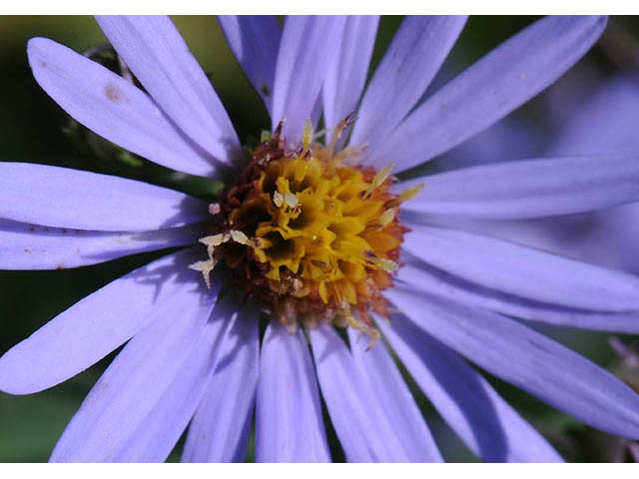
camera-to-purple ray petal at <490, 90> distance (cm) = 5.6
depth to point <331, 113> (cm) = 5.6
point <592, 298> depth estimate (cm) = 5.6
